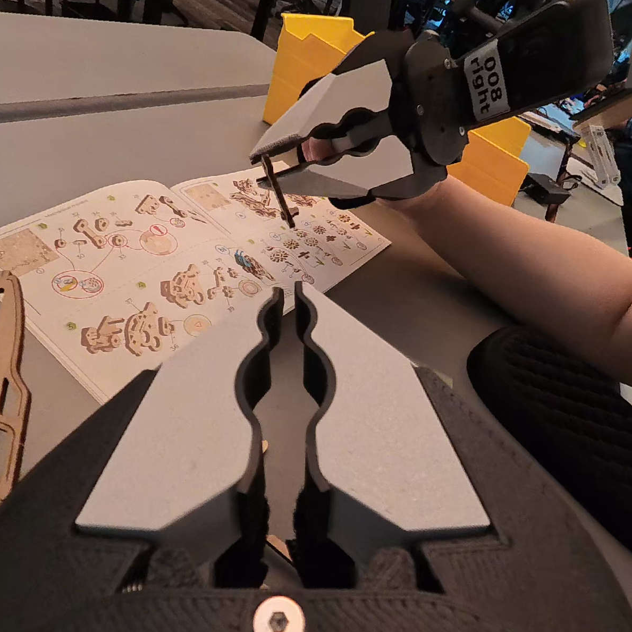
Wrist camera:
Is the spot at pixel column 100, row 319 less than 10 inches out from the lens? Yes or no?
yes
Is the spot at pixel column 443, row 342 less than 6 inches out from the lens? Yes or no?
no
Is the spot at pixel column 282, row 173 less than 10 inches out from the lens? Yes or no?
yes
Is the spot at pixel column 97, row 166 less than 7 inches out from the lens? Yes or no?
no
